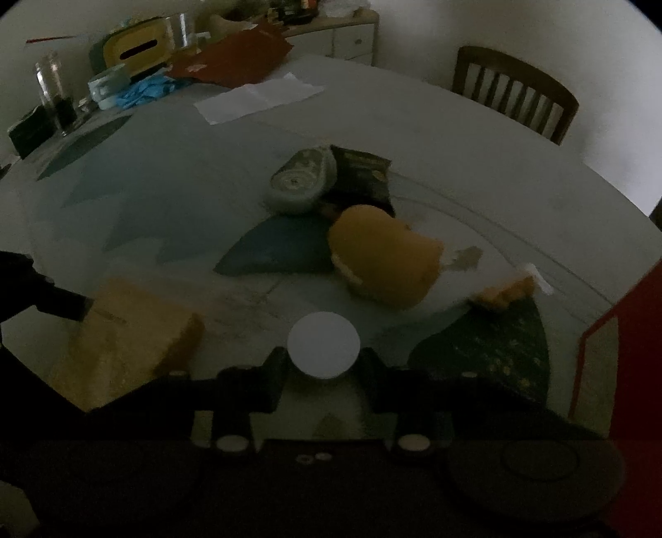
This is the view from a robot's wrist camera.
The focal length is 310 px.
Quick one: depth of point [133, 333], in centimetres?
15.2 cm.
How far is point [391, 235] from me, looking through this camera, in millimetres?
Roughly 167 mm.
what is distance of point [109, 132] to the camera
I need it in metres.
Somewhere near 0.358 m.
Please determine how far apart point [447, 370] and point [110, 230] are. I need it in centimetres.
approx 29.8 cm
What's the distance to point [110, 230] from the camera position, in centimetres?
23.4 cm.
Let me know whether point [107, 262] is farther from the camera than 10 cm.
yes
